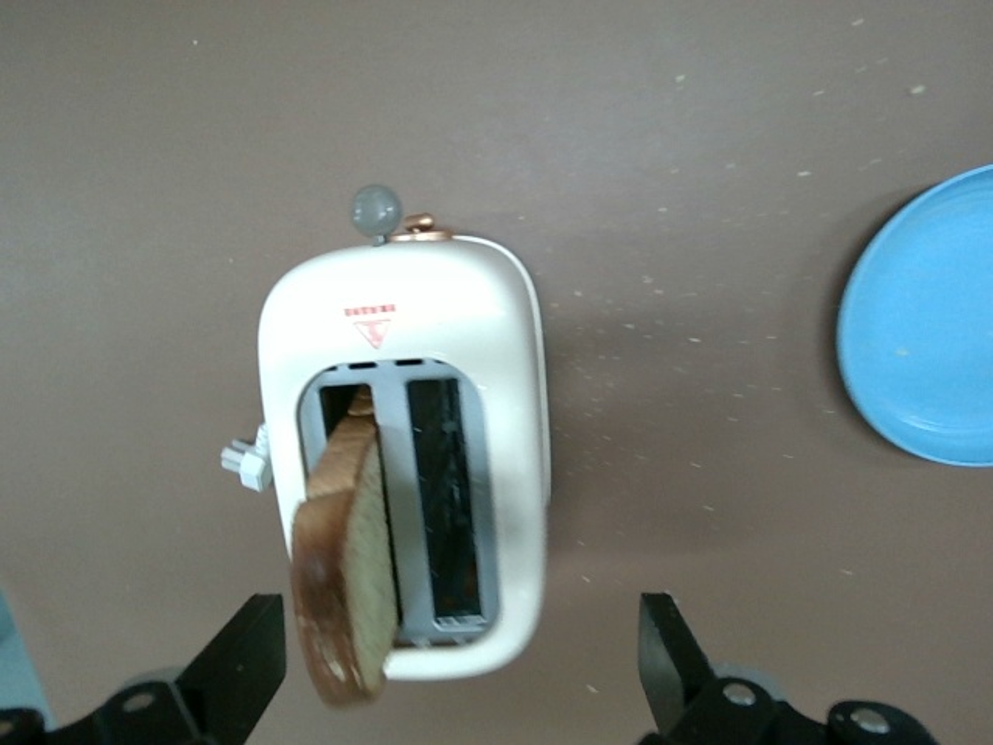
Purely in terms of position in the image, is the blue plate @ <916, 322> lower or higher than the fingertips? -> The blue plate @ <916, 322> is higher in the image.
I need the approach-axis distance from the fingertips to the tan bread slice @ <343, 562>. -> 57 mm or so.
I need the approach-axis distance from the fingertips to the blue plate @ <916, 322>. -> 247 mm or so.
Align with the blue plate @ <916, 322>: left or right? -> Should be right.
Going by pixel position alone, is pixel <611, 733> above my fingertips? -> No.
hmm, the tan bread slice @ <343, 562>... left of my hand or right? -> Left.
